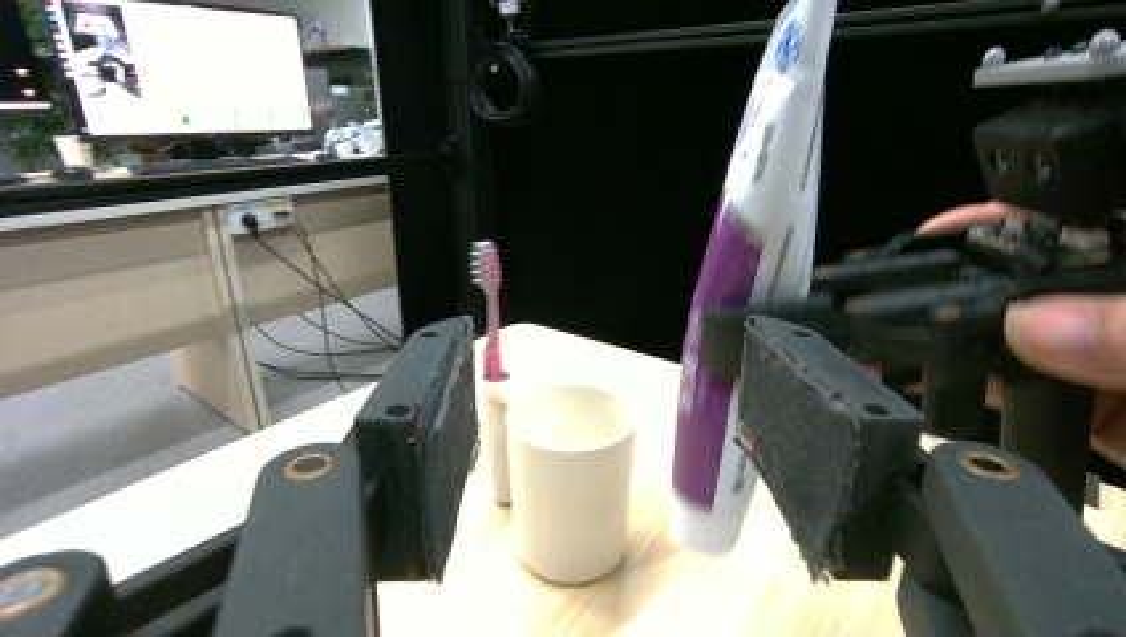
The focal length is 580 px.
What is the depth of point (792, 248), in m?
0.173
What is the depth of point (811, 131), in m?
0.162
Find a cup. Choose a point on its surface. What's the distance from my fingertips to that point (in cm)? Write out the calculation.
Where the fingertips would meet: at (611, 357), depth ~ 11.4 cm
Cup: at (572, 479), depth ~ 30.2 cm
Ahead = object depth - fingertip depth = 30.2 - 11.4 = 18.8 cm
Right of the fingertips ~ -0.5 cm
Down from the fingertips ~ 7.6 cm
Total distance = sqrt(ahead**2 + right**2 + down**2) = sqrt(18.8**2 + (-0.5)**2 + 7.6**2) = 20.3 cm
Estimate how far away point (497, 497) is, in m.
0.398
